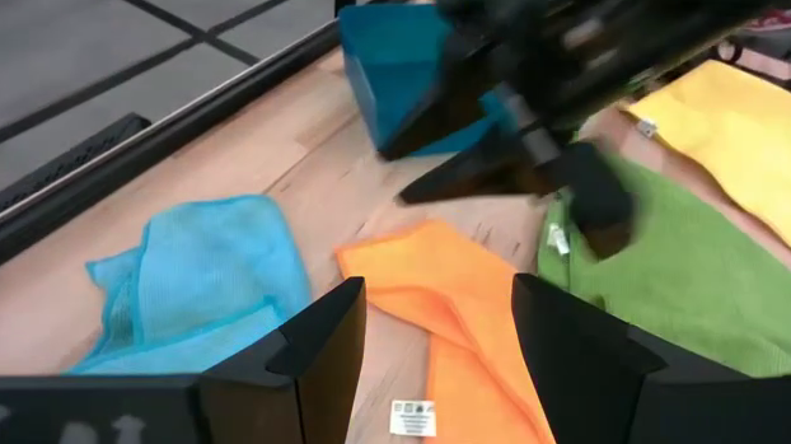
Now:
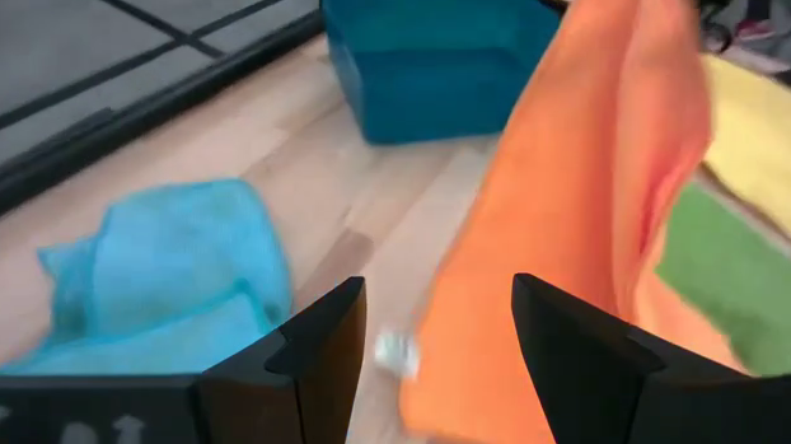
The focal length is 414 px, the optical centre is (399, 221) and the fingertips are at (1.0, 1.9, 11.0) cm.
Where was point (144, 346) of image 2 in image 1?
[182, 354]
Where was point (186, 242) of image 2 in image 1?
[215, 256]
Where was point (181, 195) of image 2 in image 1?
[210, 210]
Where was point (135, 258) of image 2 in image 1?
[172, 272]
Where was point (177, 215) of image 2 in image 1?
[207, 230]
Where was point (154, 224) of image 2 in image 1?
[188, 239]
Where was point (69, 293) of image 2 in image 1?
[117, 304]
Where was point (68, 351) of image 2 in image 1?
[119, 359]
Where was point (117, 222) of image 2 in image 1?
[155, 236]
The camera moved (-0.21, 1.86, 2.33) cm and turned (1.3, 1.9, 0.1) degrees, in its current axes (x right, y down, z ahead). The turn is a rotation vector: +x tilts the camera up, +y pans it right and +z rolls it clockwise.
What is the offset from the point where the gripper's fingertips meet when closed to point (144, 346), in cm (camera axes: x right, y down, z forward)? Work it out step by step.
Match in image 1: (182, 354)
Lens distortion: small
With the camera's turn undone = (182, 354) rotated by (-1.3, -1.9, -0.1) degrees = (163, 367)
Shift in y = 367 - 346 = 21 px
Pixels from centre = 367 - 221 = 146 px
Depth = (focal length * move down - pixels from centre * move ahead) / shift = (414 * 1.86 - 146 * 2.33) / 21 = (770.04 - 340.18) / 21 = 429.86 / 21 = 20.5 cm
Right of the camera ≈ -12.8 cm
Down from the camera ≈ 6.3 cm
From the fingertips = (right, down, depth) - fingertips = (-12.8, 6.3, 20.5) - (1.0, 1.9, 11.0) = (-13.8, 4.4, 9.5) cm
Would the fingertips close on that exact spot? no
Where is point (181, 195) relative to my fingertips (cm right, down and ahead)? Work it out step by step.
Match in image 1: (210, 210)
Lens distortion: small
With the camera's turn undone = (210, 210) rotated by (-1.3, -1.9, -0.1) degrees = (193, 220)
Shift in y = 220 - 195 = 25 px
Pixels from centre = 220 - 221 = -1 px
Depth = (focal length * move down - pixels from centre * move ahead) / shift = (414 * 1.86 - (-1) * 2.33) / 25 = (770.04 - (-2.33)) / 25 = 772.37 / 25 = 30.9 cm
Right of the camera = (x - centre x) * depth / focal length = (181 - 399) * 30.9 / 414 = -16.3 cm
Down from the camera = (y - centre y) * depth / focal length = (195 - 221) * 30.9 / 414 = -1.9 cm
From the fingertips = (right, down, depth) - fingertips = (-16.3, -1.9, 30.9) - (1.0, 1.9, 11.0) = (-17.3, -3.8, 19.9) cm
Would the fingertips close on that exact spot? no
